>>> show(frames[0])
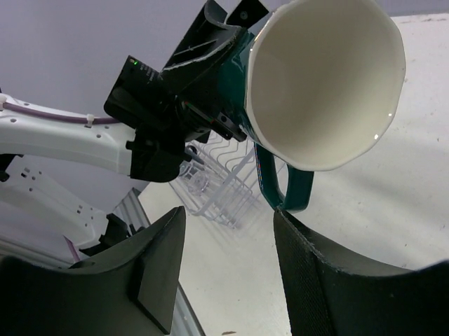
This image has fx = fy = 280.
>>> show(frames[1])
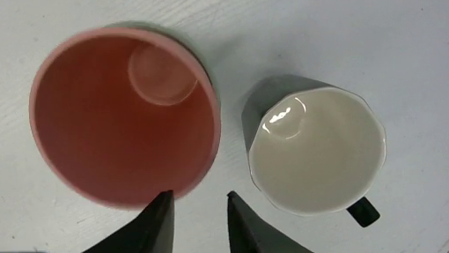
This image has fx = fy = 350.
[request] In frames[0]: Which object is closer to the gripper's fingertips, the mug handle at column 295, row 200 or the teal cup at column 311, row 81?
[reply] the mug handle
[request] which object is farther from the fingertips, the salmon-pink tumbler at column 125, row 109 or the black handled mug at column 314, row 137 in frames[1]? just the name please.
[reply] the black handled mug
